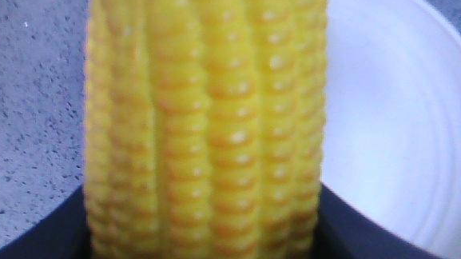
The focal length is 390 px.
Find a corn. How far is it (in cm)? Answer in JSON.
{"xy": [206, 61], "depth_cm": 6.9}
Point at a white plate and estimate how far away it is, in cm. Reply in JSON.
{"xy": [392, 143], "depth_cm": 20.0}
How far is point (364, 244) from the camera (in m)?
0.071
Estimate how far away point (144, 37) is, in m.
0.069
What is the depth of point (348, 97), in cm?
20.7
